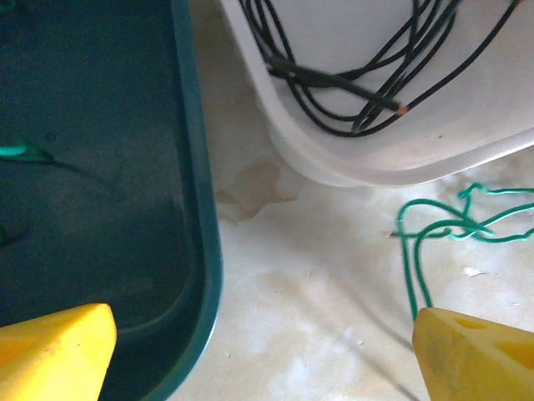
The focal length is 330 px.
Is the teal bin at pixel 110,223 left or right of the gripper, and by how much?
Left 7.8cm.
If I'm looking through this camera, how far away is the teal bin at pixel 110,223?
16.6cm.
